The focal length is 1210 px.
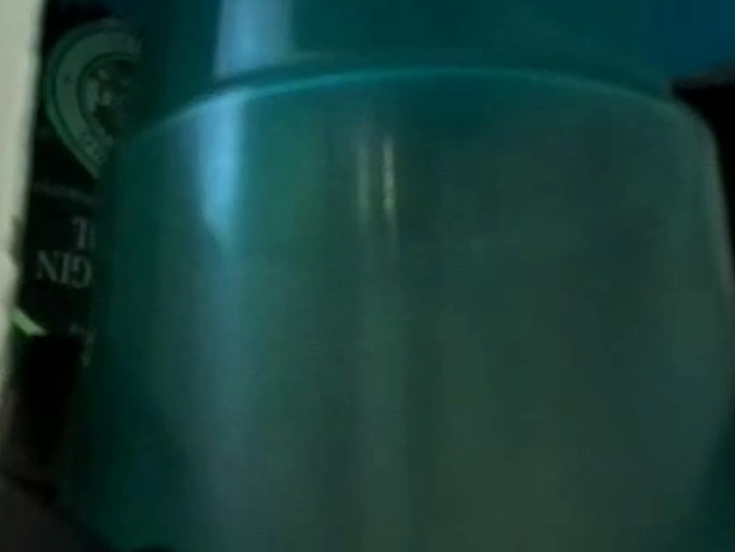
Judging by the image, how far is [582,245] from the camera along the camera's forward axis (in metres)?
0.135

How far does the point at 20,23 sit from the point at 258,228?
42 millimetres

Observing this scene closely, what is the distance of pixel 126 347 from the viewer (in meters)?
0.135

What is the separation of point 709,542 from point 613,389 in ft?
0.062

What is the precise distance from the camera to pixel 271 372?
0.414ft

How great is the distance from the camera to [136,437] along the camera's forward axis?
0.131 metres

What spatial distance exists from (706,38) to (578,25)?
0.242 ft

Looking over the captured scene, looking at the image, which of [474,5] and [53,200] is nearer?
[474,5]

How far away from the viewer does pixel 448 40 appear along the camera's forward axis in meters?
0.136

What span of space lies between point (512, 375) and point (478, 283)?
0.033 feet

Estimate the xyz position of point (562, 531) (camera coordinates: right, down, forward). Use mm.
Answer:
(19, 25, 126)

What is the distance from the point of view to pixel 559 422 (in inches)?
5.06

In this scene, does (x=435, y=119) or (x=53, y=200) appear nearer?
(x=435, y=119)

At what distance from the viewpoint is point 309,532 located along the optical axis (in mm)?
122

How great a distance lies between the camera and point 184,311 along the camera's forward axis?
0.131 m

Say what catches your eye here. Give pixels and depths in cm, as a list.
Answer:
- cup [428, 364]: 12.6 cm

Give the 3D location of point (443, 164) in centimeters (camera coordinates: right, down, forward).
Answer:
(0.8, -1.2, 13.1)

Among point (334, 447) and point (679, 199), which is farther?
point (679, 199)
